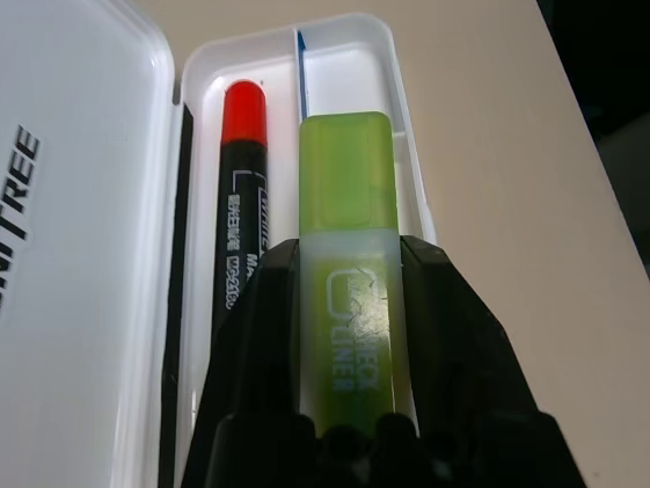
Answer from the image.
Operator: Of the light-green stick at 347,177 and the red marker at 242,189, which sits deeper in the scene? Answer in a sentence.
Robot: The red marker lies farther out.
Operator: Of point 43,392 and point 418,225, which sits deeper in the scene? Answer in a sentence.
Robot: Point 418,225 lies farther out.
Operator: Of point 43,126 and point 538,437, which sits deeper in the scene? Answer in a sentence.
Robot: Point 43,126 lies farther out.
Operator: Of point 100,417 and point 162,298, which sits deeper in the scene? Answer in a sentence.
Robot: Point 162,298 lies farther out.
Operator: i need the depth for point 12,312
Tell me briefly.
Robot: Somewhere near 11.1 centimetres.
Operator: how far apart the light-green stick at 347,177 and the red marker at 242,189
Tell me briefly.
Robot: 5.6 centimetres or so.
